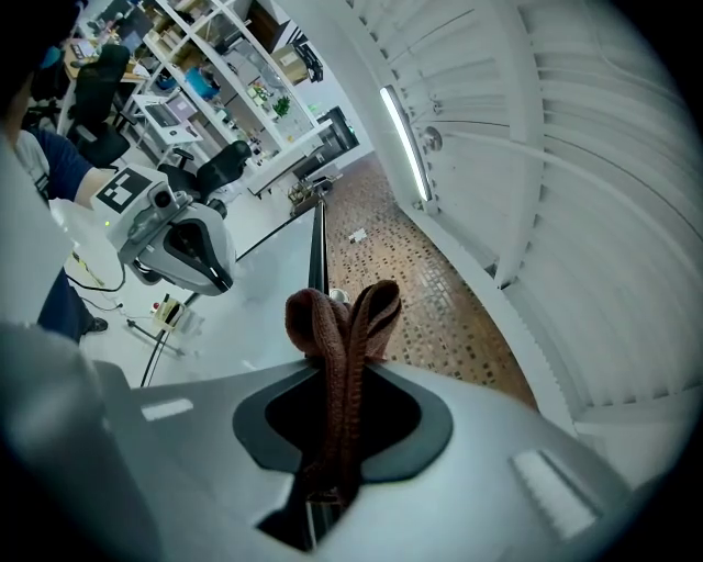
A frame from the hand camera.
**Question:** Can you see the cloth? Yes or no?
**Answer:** Yes.

